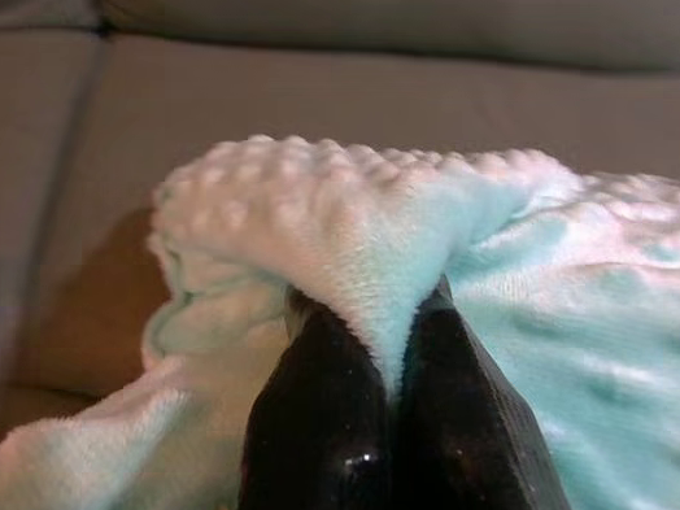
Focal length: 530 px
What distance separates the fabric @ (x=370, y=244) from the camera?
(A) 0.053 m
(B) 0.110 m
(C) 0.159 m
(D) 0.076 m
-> (D) 0.076 m
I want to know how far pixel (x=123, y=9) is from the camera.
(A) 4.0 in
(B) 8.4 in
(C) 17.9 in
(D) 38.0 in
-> (C) 17.9 in
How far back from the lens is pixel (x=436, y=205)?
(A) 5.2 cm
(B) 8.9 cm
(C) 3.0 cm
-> (B) 8.9 cm
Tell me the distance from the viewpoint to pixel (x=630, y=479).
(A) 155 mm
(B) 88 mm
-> (B) 88 mm
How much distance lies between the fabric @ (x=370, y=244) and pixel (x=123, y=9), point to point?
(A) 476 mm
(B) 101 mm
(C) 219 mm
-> (A) 476 mm
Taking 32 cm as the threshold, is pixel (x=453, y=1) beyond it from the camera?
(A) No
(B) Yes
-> (B) Yes
